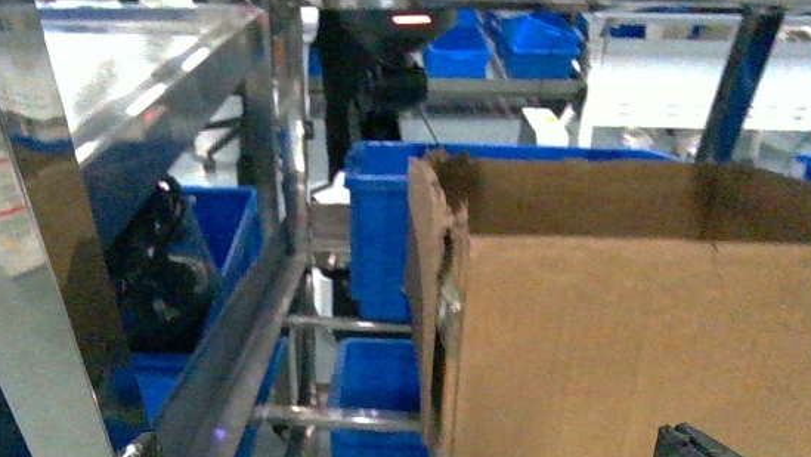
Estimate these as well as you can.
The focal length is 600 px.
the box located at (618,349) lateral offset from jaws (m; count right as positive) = +0.130
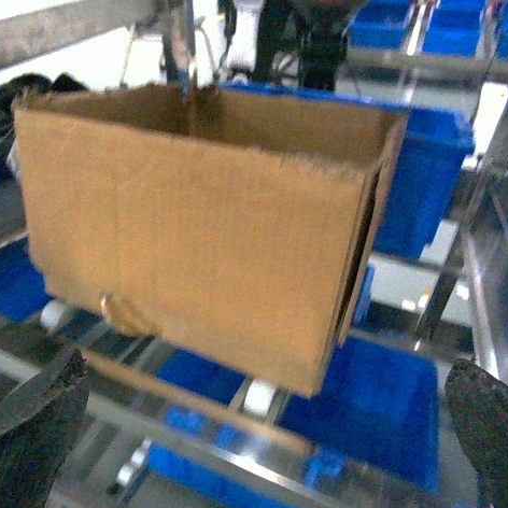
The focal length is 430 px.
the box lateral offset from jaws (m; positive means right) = -0.034
